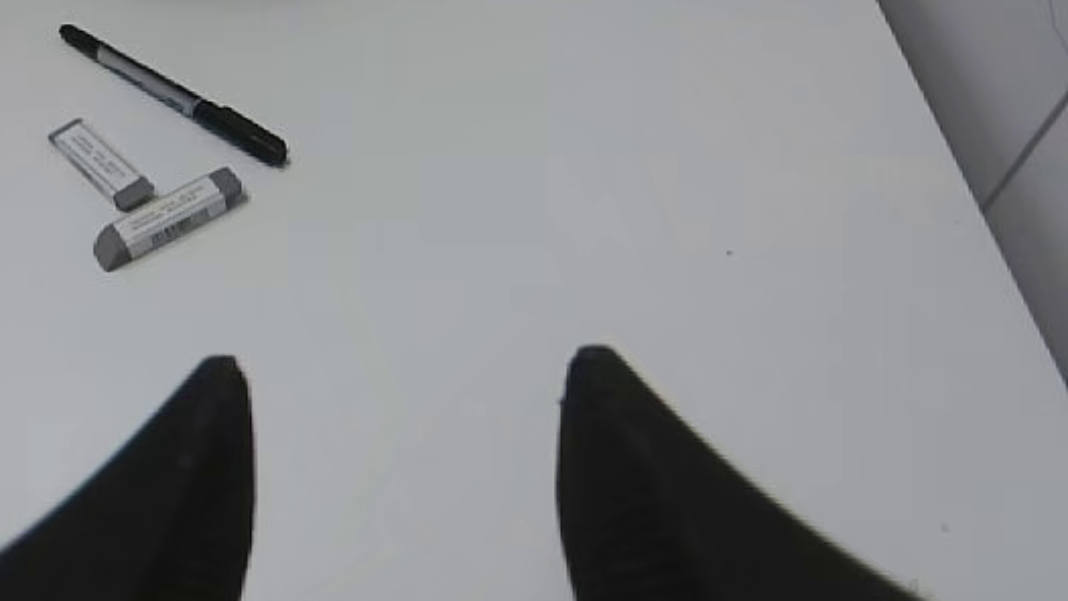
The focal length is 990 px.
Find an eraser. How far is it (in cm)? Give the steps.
Position in the image: (195, 204)
Edge pixels: (95, 254), (238, 183)
Span in the image = √((238 − 95)² + (254 − 183)²) = 160 px
Actual span ≈ 6.5 cm
Distance = focal length × actual span / span in the image = 990 × 6.5 / 160 = 40.2 cm
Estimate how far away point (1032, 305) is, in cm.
42.6
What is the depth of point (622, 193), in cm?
43.2
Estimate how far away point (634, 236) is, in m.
0.419
